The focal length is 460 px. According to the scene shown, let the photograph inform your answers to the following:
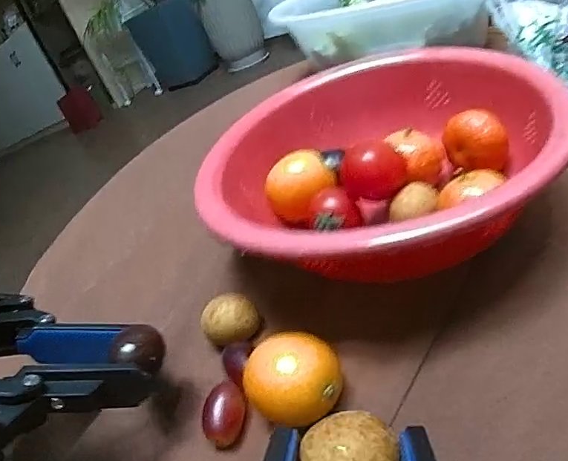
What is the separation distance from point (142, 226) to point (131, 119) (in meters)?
2.430

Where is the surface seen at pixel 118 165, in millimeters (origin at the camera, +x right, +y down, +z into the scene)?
(-774, -329, 2030)

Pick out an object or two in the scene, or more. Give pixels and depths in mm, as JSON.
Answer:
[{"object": "longan", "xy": [347, 460], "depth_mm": 97}]

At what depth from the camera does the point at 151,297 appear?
272mm

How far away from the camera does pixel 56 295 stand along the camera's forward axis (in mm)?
334

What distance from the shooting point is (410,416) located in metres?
0.151

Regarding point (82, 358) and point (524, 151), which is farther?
point (524, 151)

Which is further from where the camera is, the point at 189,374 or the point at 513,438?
the point at 189,374

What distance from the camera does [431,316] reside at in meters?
0.182

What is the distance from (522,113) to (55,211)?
2162 mm

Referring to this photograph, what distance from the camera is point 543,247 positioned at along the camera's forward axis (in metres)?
0.187

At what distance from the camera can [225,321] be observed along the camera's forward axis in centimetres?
20.3

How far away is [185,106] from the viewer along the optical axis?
7.433 feet

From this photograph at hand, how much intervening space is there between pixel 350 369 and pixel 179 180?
0.264 m

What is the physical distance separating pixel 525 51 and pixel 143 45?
8.405 feet

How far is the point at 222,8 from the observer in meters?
2.093

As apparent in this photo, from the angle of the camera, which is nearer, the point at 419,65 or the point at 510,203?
the point at 510,203

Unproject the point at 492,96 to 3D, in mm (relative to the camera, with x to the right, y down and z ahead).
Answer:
(117, -84, 239)
